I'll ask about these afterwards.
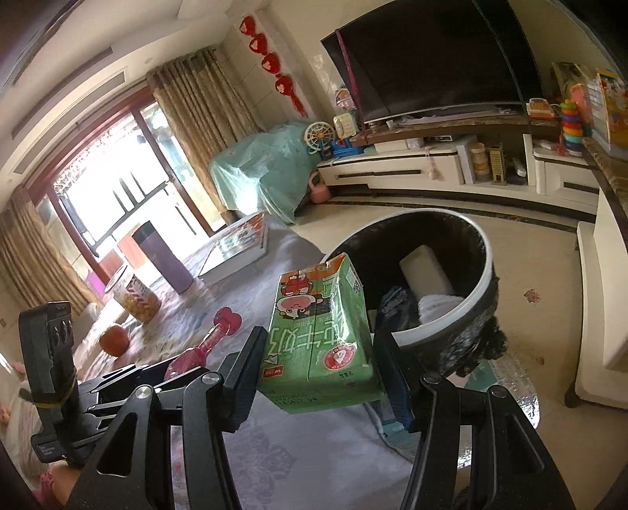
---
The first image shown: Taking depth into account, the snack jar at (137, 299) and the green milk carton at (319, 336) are 0.551m apart.
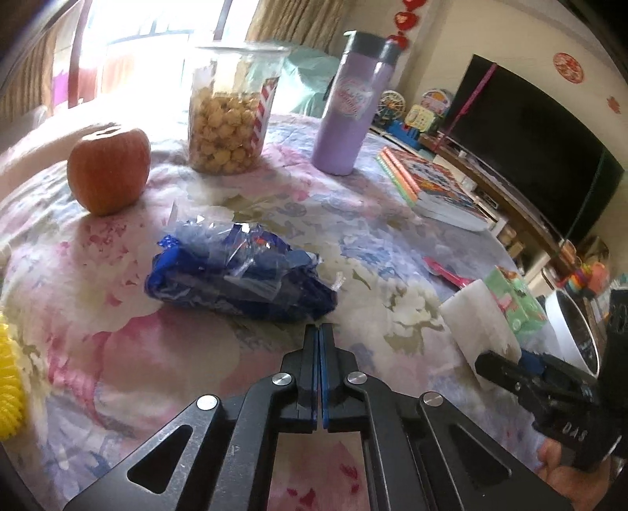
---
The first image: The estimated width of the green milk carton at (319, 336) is 0.049m.
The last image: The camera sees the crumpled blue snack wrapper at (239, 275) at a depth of 0.114m.
